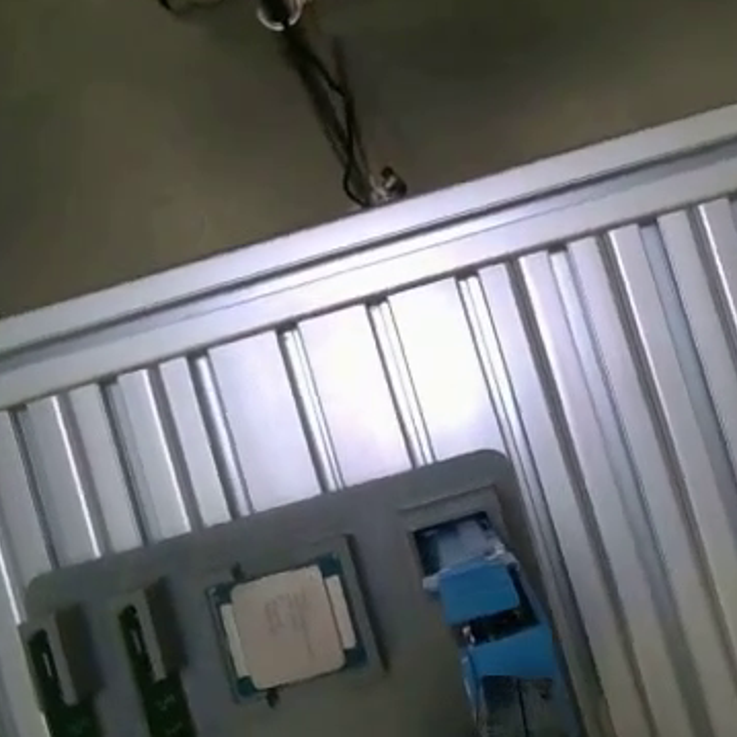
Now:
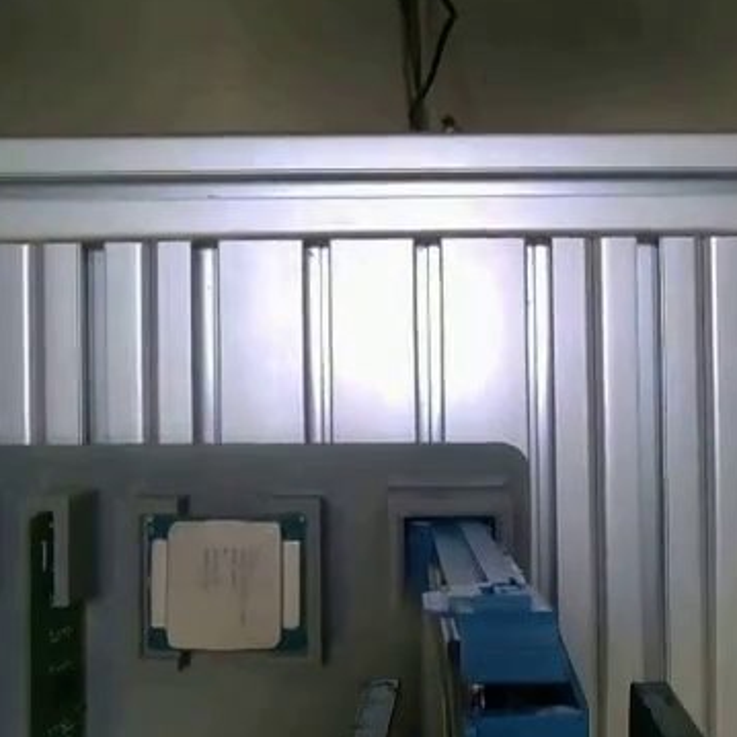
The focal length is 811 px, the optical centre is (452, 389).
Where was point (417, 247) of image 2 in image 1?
[370, 308]
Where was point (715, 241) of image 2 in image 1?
[612, 233]
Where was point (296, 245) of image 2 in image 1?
[270, 335]
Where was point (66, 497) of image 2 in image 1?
[142, 591]
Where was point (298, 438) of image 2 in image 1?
[316, 491]
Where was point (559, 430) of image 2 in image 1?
[527, 424]
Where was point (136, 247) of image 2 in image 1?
[143, 373]
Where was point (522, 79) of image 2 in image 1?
[448, 108]
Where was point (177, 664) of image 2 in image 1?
[267, 702]
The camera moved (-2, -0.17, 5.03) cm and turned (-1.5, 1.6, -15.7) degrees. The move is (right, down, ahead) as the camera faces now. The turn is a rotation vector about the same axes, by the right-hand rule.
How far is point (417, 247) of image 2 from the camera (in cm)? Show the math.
Match in image 1: (370, 308)
Lens distortion: small
Corrected for the turn = (370, 308) rotated by (1.5, -1.6, 15.7) degrees = (375, 264)
Parallax in x = 375 - 417 = -42 px
Pixels from centre = 375 - 452 = -77 px
Depth = (focal length * move right - pixels from centre * move ahead) / parallax = (811 * (-2) - (-77) * 5.03) / (-42) = (-1622 - (-387.31)) / (-42) = -1234.69 / (-42) = 29.4 cm
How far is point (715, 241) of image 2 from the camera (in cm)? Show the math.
Match in image 1: (612, 233)
Lens distortion: small
Corrected for the turn = (612, 233) rotated by (1.5, -1.6, 15.7) degrees = (629, 258)
Parallax in x = 629 - 715 = -86 px
Pixels from centre = 629 - 452 = 177 px
Depth = (focal length * move right - pixels from centre * move ahead) / parallax = (811 * (-2) - 177 * 5.03) / (-86) = (-1622 - 890.31) / (-86) = -2512.31 / (-86) = 29.2 cm
